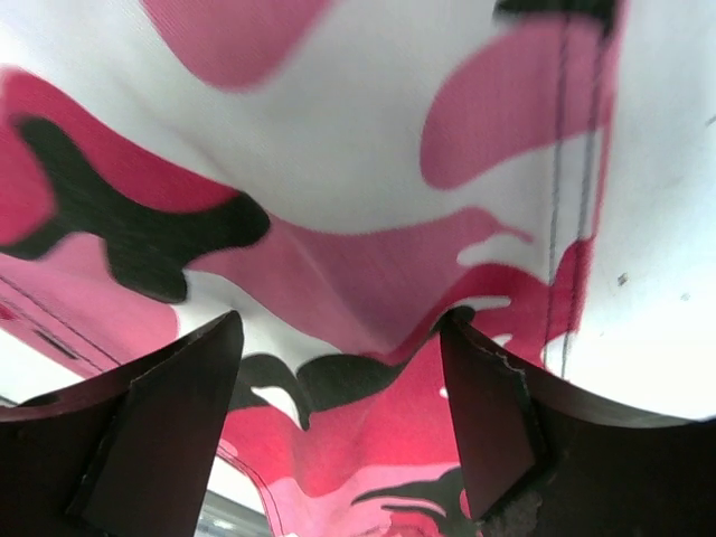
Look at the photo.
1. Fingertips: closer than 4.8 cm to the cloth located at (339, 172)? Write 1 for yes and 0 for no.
0
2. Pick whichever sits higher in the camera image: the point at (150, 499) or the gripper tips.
the gripper tips
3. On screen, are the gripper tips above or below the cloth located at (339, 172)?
below
